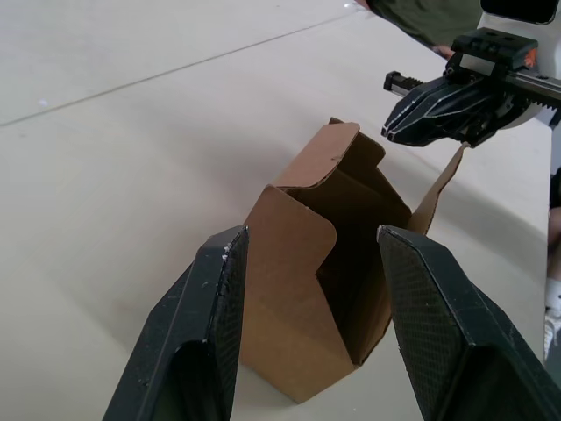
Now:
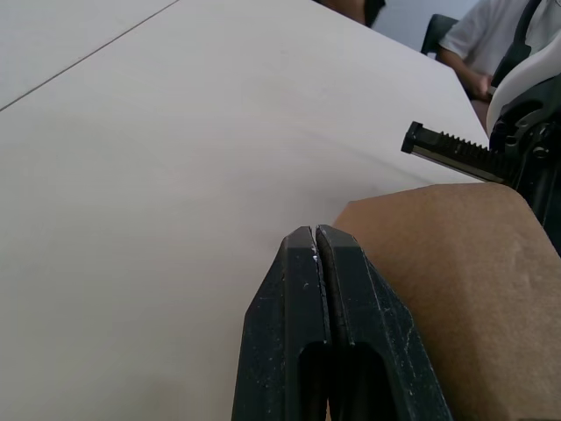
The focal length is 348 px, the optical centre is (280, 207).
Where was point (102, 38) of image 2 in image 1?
[239, 43]
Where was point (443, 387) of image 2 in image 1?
on the gripper
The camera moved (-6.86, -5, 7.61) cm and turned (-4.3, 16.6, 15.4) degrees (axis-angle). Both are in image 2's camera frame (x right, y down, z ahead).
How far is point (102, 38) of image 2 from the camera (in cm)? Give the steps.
Same point in image 1: (239, 43)
Lens distortion: small
Without the rotation = (239, 43) rotated by (4.3, -16.6, -15.4) degrees = (73, 25)
Disparity in x = 73 − 102 = -29 px
Pixels from centre = 73 − 280 = -207 px
Depth = (focal length × move right − pixels from centre × move ahead) ÷ disparity = (348 × (-6.86) − (-207) × 7.61) ÷ (-29) = (-2387.28 − (-1575.27)) ÷ (-29) = -812.01 ÷ (-29) = 28.0 cm
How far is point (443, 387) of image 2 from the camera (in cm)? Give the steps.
Same point in image 1: it moves with the camera, so can't triangulate
Depth by eye ≈ 6.6 cm
